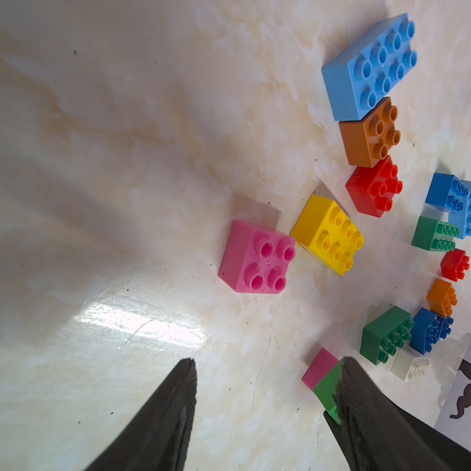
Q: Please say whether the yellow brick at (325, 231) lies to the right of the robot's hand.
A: Yes.
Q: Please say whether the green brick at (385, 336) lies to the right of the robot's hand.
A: Yes.
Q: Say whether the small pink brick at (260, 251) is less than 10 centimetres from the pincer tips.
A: Yes.
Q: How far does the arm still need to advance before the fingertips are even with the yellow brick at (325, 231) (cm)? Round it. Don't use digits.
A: Eight centimetres.
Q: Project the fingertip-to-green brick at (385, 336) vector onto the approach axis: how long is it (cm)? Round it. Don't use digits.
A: Twelve centimetres.
